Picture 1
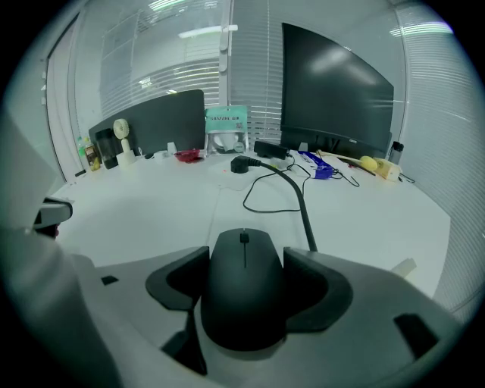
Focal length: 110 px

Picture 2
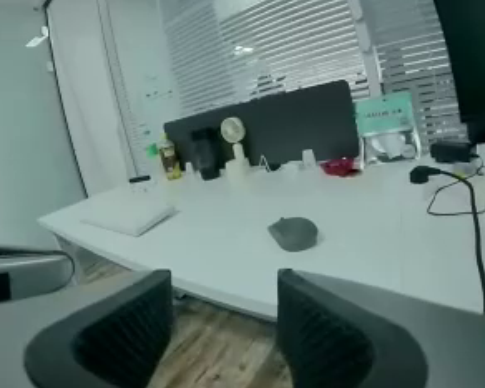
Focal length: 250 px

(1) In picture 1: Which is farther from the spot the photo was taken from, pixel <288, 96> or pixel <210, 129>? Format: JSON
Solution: {"value": "pixel <210, 129>"}
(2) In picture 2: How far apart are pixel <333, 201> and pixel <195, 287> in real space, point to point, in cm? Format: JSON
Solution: {"value_cm": 33}
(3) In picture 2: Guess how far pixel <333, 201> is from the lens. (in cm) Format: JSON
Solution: {"value_cm": 53}
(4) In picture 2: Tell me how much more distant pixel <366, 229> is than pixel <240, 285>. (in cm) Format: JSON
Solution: {"value_cm": 5}
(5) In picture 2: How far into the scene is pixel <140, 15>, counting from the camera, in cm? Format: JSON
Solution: {"value_cm": 100}
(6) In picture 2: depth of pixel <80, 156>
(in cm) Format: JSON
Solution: {"value_cm": 185}
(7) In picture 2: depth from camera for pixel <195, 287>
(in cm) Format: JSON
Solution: {"value_cm": 37}
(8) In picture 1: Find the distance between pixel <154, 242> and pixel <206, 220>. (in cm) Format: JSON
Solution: {"value_cm": 7}
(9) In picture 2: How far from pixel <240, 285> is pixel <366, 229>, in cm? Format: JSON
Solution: {"value_cm": 22}
